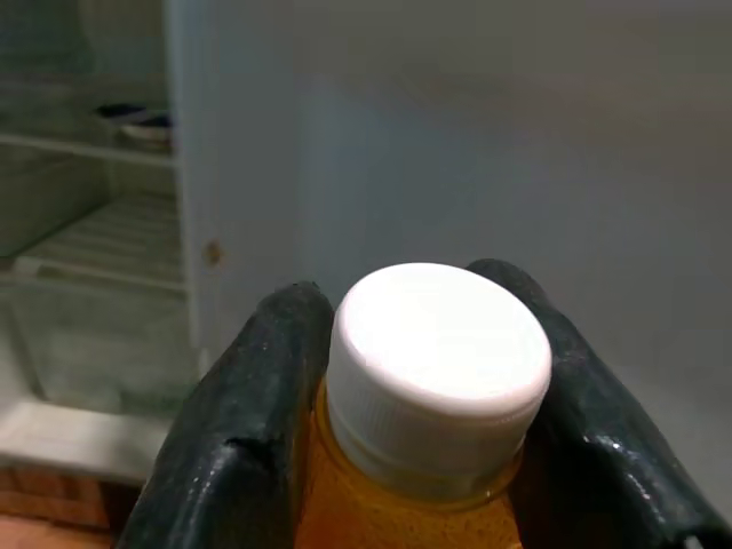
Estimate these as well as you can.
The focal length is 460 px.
What distance separates the orange bottle @ (423, 503) from the camera (centimetres)? -> The orange bottle @ (423, 503) lies at roughly 6.0 centimetres from the camera.
If I'm looking through this camera, how far away is the spot at (490, 479) (centimetres)? -> The camera's distance to the spot at (490, 479) comes out to 6.1 centimetres.
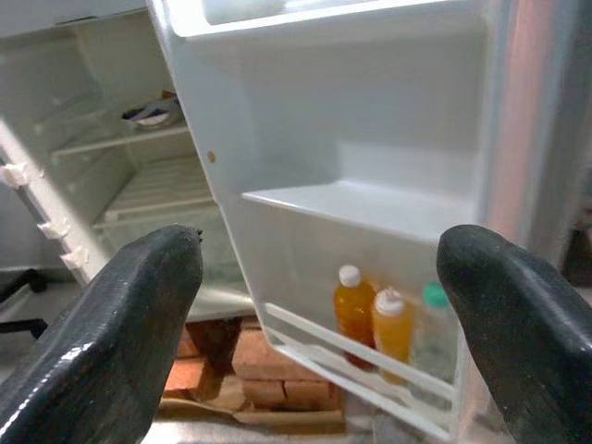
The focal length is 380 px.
What distance separates the spot at (520, 273) from the camera (centimetres)? -> The spot at (520, 273) lies at roughly 7.0 centimetres from the camera.
If I'm looking through this camera, how far away is the spot at (179, 20) (centimetres)? -> The camera's distance to the spot at (179, 20) comes out to 40.9 centimetres.
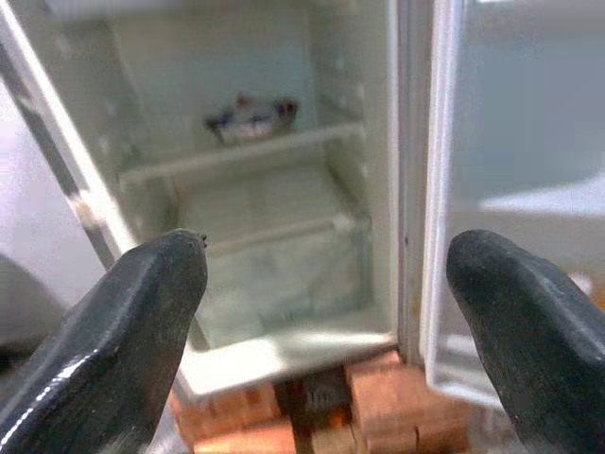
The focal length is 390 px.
What distance separates the dark round packet @ (250, 118) from the camera (centimetres)? -> The dark round packet @ (250, 118) lies at roughly 61.1 centimetres from the camera.
If I'm looking through this camera, how far away is the spot at (219, 261) (centimetres)? -> The camera's distance to the spot at (219, 261) comes out to 67.3 centimetres.
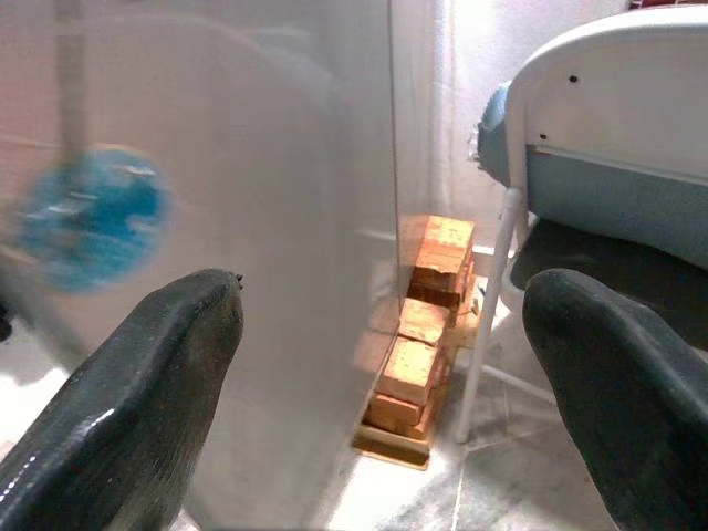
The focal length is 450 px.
What distance separates the white chair leg @ (487, 310) from the camera (centimetres)? -> The white chair leg @ (487, 310) lies at roughly 71.0 centimetres from the camera.
If I'm looking through this camera, how far away is the spot at (425, 363) (centimetres)? -> The camera's distance to the spot at (425, 363) comes out to 79.1 centimetres.
